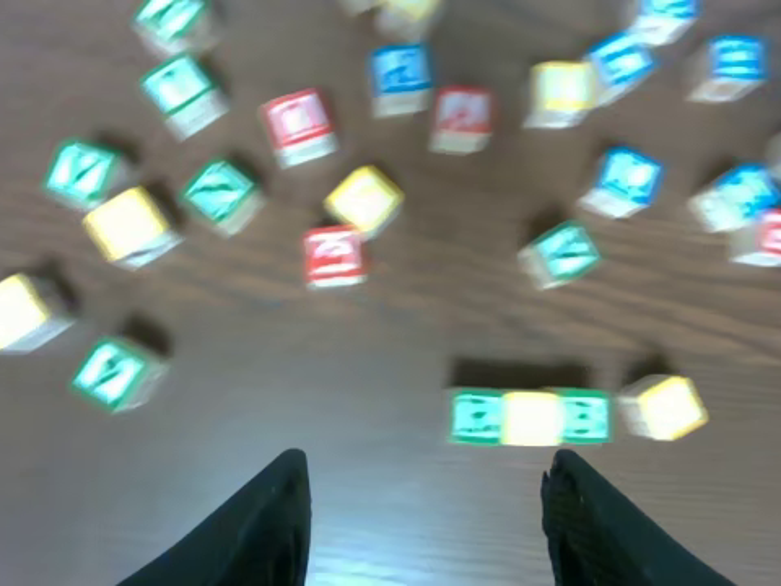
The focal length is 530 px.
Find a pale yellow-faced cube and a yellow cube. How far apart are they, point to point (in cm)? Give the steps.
Pale yellow-faced cube: pixel (363, 202), depth ≈ 30.8 cm
Yellow cube: pixel (534, 409), depth ≈ 30.4 cm
Difference in the image plane ≈ 15.5 cm
Depth difference = 30.8 - 30.4 = 0.4 cm
Straight-line distance = sqrt(difference in the image plane^2 + depth difference^2) = sqrt(15.5^2 + 0.4^2) = 15.5 cm
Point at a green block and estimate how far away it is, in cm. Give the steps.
Position in the image: (475, 401)
Edge pixels: (476, 444), (479, 390)
Apparent size = sqrt((479 - 476)^2 + (444 - 390)^2) = 54 px
Physical size ≈ 3.0 cm
Depth = focal length * physical size / apparent size = 530 * 3.0 / 54 = 29.4 cm
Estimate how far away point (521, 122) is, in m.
0.36
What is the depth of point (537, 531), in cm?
32.6
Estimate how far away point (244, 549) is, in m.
0.07
